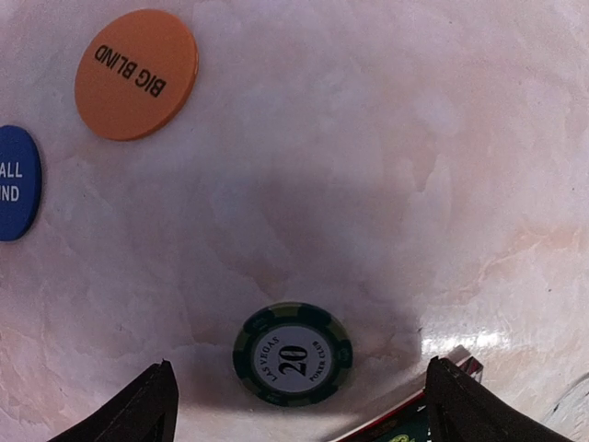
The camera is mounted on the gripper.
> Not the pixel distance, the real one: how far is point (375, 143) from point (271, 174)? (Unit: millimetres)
Approximately 34mm
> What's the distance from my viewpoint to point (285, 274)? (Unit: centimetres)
Approximately 10.1cm
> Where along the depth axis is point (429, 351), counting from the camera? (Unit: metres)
Approximately 0.103m
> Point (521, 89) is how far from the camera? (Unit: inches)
Approximately 3.7in
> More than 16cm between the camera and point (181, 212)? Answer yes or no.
No
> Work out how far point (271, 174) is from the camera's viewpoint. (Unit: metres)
Approximately 0.098m
